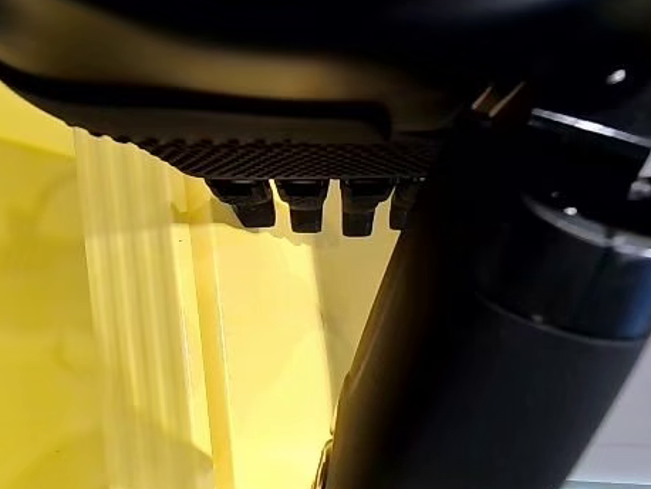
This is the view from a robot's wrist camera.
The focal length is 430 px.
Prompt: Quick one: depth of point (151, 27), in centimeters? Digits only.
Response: 5.2

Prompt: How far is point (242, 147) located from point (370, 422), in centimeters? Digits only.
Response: 5.5

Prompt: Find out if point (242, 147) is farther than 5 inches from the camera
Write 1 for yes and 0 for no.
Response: 0

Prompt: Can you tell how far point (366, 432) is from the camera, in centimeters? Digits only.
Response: 7.9

